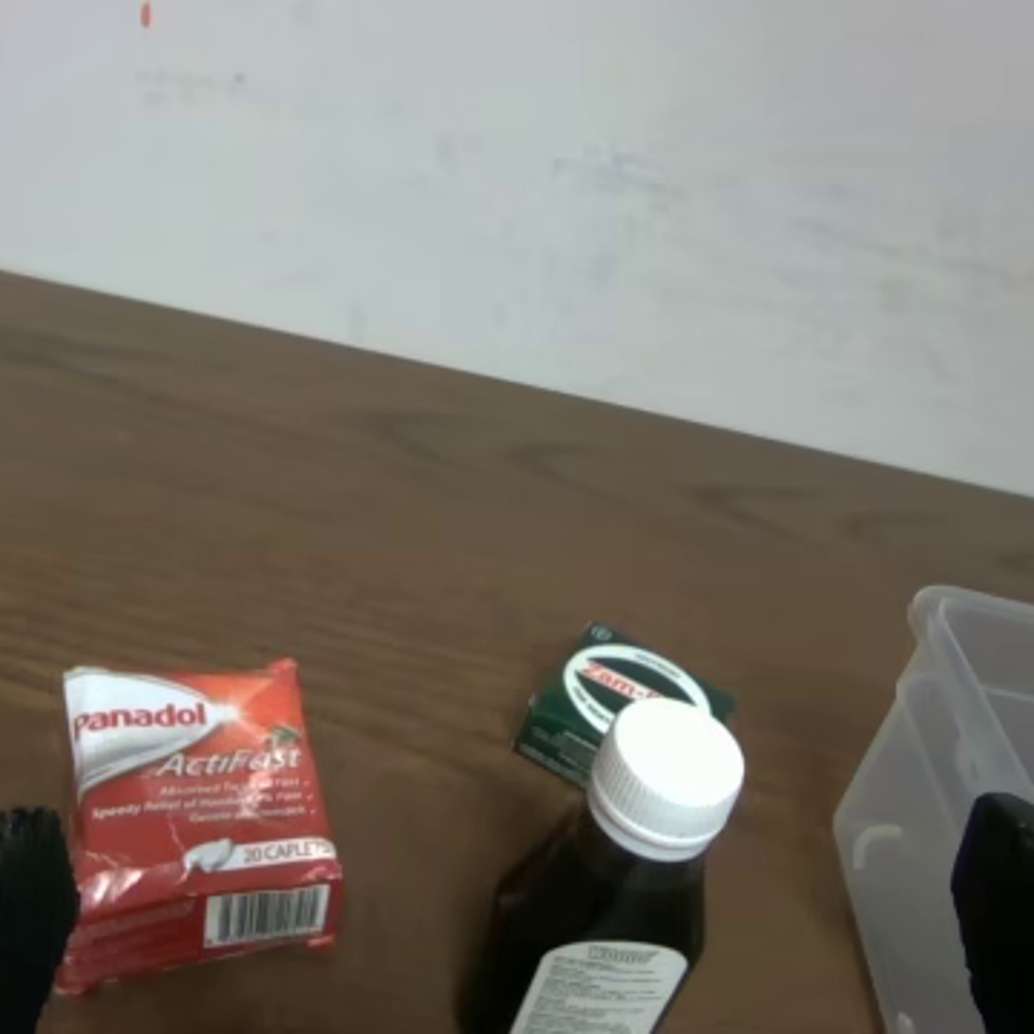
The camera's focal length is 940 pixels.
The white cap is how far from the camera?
I'd estimate 19.5 cm.

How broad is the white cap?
I'd say 2.9 cm.

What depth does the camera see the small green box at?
About 34.9 cm from the camera.

